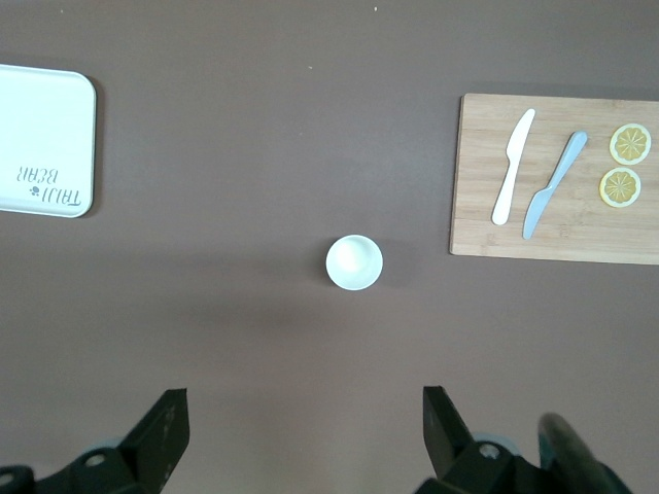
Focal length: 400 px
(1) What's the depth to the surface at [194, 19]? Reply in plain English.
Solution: Its depth is about 0.595 m.
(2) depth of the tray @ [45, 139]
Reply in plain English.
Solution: Close to 0.614 m.
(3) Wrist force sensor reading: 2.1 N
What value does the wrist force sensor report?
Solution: The wrist force sensor reports 2.1 N.
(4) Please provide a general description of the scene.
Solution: The photo shows a plain greyish-brown surface viewed from above, with a small round white container near the middle and a white tray-like object with printed lettering at the left. At the right, a wooden board holds two knives and two lemon slices. Dark gripper parts are visible along the bottom edge.
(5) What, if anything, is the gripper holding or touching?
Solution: The gripper does not appear to be holding or touching anything.
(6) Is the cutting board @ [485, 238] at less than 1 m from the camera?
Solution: yes
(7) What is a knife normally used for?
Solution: A knife is normally used for cutting or spreading food.
